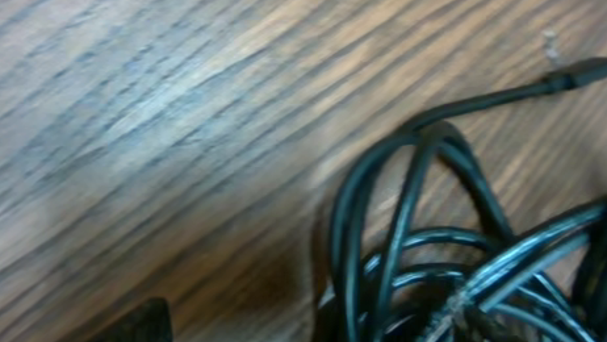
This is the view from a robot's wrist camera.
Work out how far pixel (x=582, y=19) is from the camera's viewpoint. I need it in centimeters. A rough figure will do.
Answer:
16 cm.
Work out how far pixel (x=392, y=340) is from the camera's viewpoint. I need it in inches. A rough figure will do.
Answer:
5 in.
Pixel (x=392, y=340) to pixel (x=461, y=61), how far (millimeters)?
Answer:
92 mm.
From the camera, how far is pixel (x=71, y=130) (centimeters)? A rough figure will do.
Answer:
11 cm.
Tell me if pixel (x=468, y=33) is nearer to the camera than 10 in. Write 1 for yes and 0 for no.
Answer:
1
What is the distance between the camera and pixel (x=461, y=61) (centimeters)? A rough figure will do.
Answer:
14 cm.
